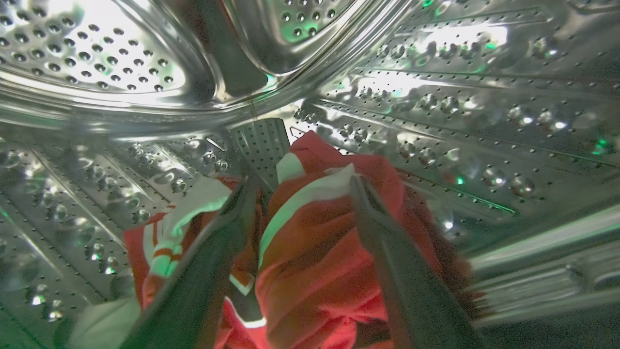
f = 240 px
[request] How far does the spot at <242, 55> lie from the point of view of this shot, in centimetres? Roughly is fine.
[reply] 28 cm
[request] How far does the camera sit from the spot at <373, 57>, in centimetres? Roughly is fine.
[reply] 28 cm
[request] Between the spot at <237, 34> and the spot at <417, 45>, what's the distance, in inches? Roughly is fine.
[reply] 8 in
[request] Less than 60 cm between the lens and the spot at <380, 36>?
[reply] yes
